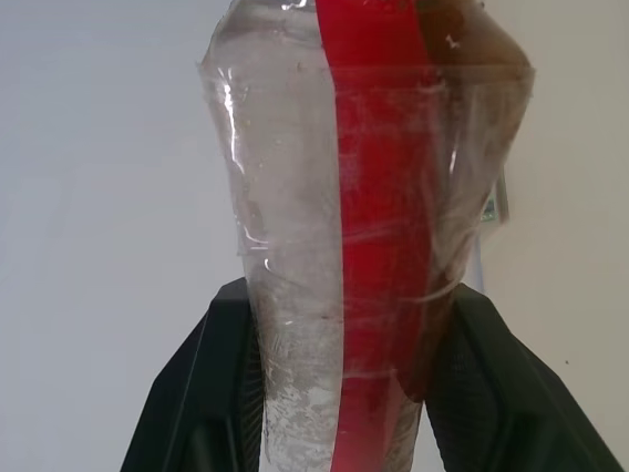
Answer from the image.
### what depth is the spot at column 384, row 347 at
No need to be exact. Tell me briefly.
Estimated at 0.07 metres.

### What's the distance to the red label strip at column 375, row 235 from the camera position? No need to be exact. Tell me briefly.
Approximately 0.06 metres.

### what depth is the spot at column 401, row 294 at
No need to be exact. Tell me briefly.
Around 0.07 metres.

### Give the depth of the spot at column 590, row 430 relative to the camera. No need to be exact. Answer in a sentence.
I'd say 0.06 metres.

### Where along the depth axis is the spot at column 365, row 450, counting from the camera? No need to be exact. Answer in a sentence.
Its depth is about 0.08 metres.

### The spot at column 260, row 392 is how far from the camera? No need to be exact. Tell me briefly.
Close to 0.08 metres.

